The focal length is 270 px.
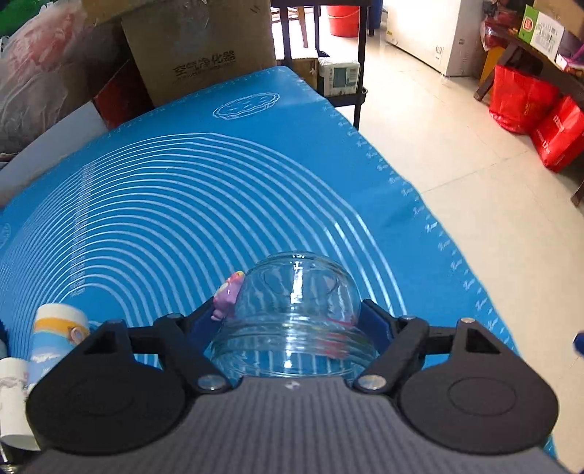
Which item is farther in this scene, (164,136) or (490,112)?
(490,112)

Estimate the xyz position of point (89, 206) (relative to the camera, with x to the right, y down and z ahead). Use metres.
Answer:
(-0.250, -0.038, 0.263)

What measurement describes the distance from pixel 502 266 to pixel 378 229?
73.8 centimetres

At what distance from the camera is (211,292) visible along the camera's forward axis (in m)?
0.20

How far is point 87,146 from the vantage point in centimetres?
33.9

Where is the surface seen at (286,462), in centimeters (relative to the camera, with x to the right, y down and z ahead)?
(-0.1, 4.0, 3.6)

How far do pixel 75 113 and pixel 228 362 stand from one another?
1.452 feet

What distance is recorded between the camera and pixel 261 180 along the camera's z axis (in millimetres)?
254

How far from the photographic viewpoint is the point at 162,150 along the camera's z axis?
298 mm

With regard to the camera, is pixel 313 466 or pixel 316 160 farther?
pixel 316 160

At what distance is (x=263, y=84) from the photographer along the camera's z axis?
359 mm

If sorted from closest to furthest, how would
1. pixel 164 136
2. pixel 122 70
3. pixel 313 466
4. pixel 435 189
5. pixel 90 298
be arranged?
pixel 313 466, pixel 90 298, pixel 164 136, pixel 122 70, pixel 435 189

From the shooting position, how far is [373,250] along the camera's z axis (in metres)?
0.21

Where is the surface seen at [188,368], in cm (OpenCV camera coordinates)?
(-2.8, 3.5, 6.3)

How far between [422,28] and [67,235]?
1.97 meters

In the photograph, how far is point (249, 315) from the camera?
0.12 m

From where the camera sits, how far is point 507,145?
94.2cm

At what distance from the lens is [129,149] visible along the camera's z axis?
31.0 centimetres

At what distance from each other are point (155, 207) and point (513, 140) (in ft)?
4.91

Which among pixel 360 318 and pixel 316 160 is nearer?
pixel 360 318

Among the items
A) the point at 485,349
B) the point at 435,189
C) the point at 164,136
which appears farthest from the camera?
the point at 435,189

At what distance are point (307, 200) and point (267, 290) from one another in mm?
130

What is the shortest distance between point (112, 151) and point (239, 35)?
27.7 centimetres
